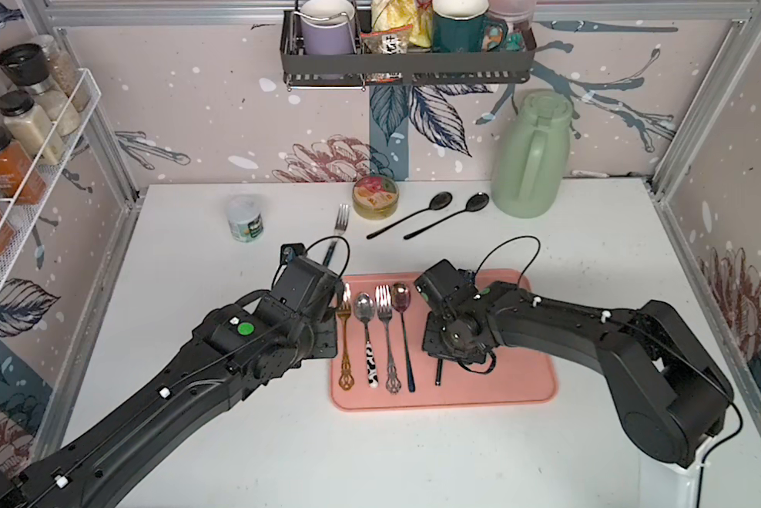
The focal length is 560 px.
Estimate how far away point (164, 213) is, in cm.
122.0
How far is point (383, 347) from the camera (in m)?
0.980
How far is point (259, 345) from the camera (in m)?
0.530
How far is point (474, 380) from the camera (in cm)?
93.7
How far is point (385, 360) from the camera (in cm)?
96.6
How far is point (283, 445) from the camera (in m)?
0.893
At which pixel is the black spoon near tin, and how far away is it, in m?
(443, 199), 1.203 m
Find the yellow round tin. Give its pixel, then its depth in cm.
(375, 197), 117.0 cm
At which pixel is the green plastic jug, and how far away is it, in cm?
(527, 173), 103.1 cm
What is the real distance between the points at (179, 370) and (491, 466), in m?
0.551
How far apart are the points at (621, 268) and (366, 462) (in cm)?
62.6
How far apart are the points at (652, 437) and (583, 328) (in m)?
0.117
